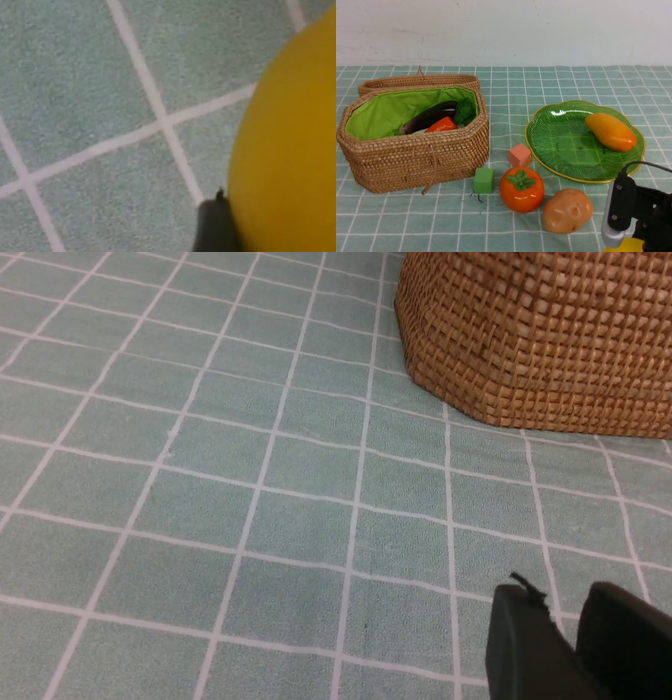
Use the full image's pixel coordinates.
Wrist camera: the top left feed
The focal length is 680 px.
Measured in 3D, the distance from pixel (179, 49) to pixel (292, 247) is 8.7 cm.
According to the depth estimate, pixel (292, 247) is 9.3 cm from the camera.
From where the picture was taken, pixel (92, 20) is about 16.9 cm away.
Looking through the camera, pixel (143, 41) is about 17.1 cm away.
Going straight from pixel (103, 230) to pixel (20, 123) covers 3.6 cm.
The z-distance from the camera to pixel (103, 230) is 18.3 cm.
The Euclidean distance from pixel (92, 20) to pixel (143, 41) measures 1.4 cm.
